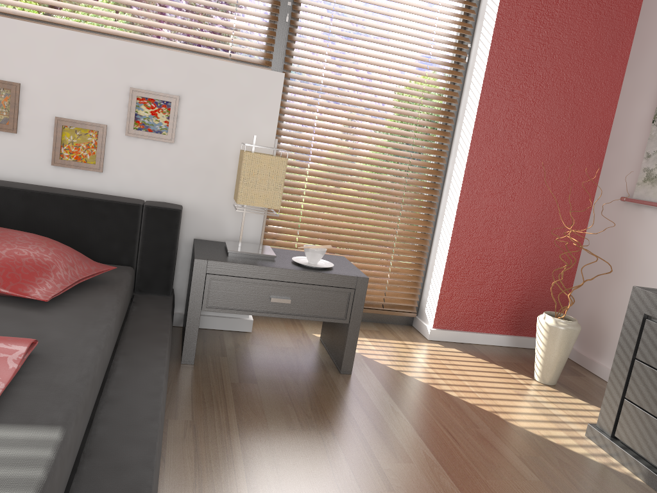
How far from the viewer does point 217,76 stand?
2.45m

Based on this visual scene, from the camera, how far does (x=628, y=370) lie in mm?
2043

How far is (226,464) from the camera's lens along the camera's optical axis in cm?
160

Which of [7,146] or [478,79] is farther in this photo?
[478,79]

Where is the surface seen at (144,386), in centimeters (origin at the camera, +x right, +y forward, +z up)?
(-51, 157, -39)

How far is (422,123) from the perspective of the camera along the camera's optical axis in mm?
2991

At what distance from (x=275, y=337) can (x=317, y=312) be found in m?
0.46

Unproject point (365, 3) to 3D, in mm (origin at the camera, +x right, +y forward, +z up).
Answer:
(186, 2862, 1221)

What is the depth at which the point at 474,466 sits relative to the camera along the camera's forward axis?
1.82m

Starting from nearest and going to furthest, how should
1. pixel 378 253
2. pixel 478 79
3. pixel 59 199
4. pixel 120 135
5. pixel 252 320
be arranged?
1. pixel 59 199
2. pixel 120 135
3. pixel 252 320
4. pixel 478 79
5. pixel 378 253

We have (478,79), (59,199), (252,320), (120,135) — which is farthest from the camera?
(478,79)

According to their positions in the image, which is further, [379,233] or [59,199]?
[379,233]

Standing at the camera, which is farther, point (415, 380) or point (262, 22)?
point (262, 22)

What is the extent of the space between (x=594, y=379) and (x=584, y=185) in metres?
1.03

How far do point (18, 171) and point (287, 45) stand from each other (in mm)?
1331

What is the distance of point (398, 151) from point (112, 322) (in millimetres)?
1815

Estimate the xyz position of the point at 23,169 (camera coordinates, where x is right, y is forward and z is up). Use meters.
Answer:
(-1.26, 2.35, 0.32)

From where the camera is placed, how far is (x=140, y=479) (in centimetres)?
116

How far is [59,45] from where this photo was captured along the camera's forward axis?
7.51ft

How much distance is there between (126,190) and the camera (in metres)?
2.46

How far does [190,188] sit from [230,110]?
382mm

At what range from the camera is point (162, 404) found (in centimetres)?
151

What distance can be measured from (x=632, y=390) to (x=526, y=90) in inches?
62.1
